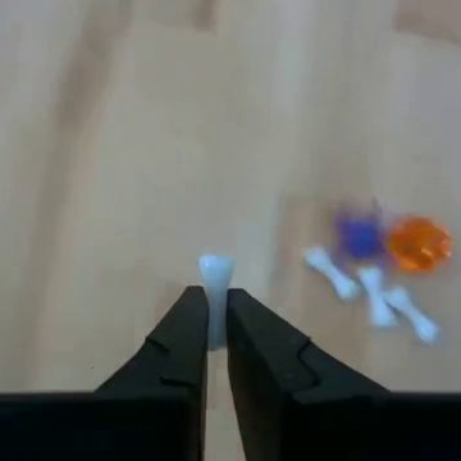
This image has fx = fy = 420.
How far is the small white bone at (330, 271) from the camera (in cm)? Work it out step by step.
Physical span ~ 2.7 cm
Edges: (309, 249), (355, 297)
Span in the image = sqrt((355 - 309)**2 + (297 - 249)**2) = 66 px
Distance from the camera = focal length * physical span / span in the image = 420 * 2.7 / 66 = 17.2 cm
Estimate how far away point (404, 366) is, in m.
0.168
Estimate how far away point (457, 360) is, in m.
0.167
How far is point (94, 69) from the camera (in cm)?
20.1
